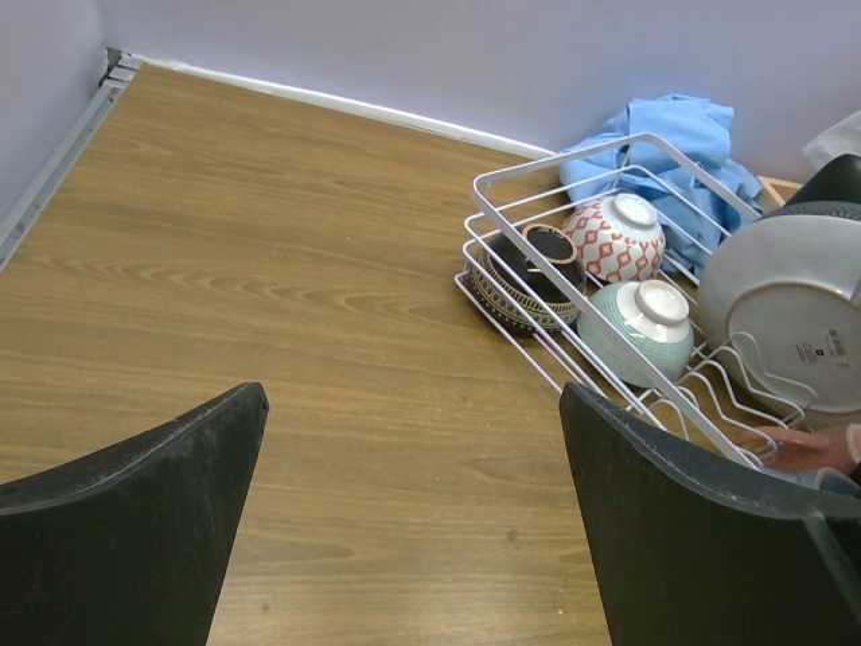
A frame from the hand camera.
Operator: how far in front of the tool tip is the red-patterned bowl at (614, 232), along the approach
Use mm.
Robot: 338
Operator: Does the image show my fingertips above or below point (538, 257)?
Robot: Below
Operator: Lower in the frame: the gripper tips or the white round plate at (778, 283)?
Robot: The gripper tips
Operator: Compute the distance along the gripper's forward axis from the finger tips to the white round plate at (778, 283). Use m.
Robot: 0.213
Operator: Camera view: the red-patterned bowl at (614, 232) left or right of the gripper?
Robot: right
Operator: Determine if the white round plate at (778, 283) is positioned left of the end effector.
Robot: Nope
